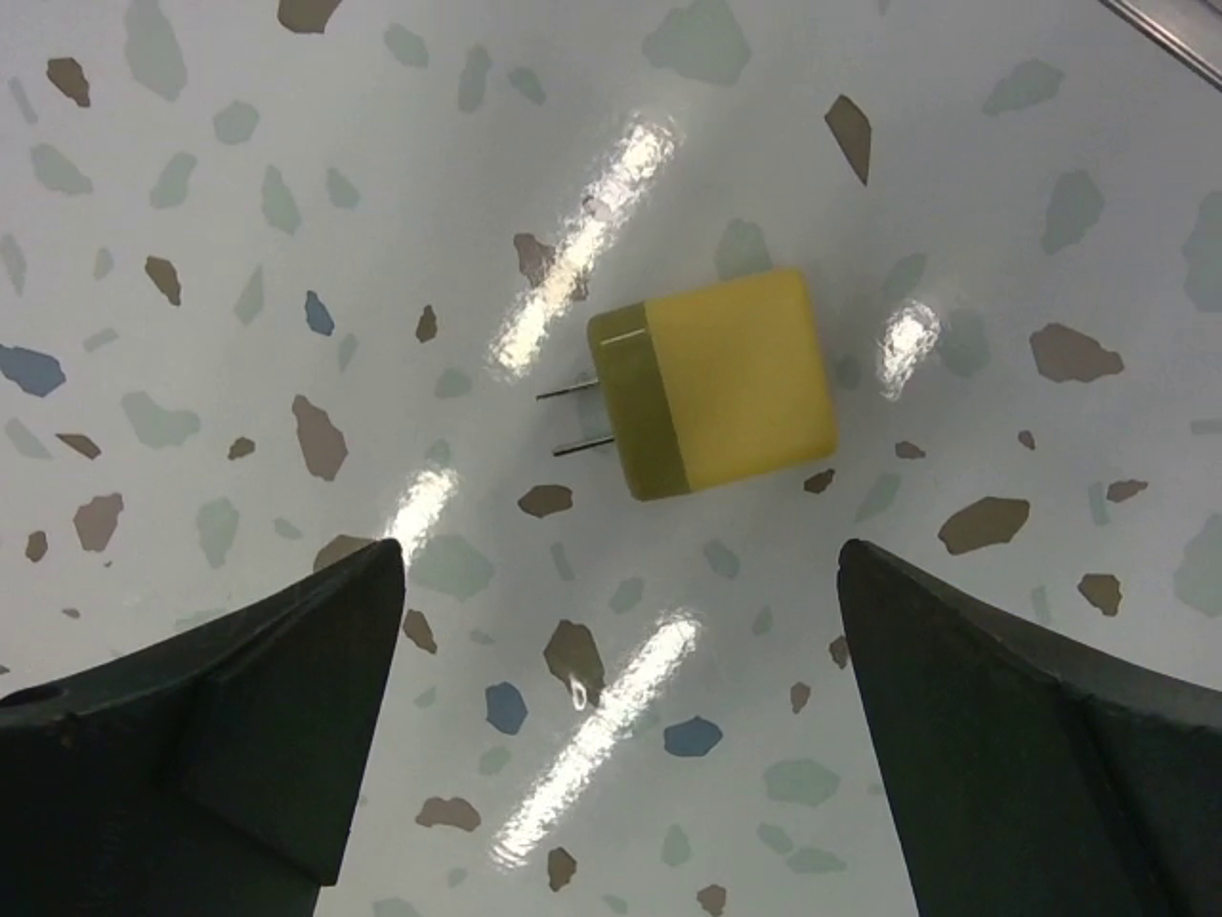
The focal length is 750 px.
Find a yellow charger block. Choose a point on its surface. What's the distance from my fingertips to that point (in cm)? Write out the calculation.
Where the fingertips would meet: pixel (619, 560), depth ≈ 14.9 cm
Yellow charger block: pixel (711, 373), depth ≈ 14.9 cm
Forward = object depth - fingertip depth = 14.9 - 14.9 = 0.0 cm
Right of the fingertips ≈ 1.8 cm
Down from the fingertips ≈ -3.7 cm
Total distance = √(forward² + right² + down²) = √(0.0² + 1.8² + (-3.7)²) = 4.1 cm
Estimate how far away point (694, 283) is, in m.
0.172
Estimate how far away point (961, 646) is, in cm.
9.4
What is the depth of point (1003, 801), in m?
0.085
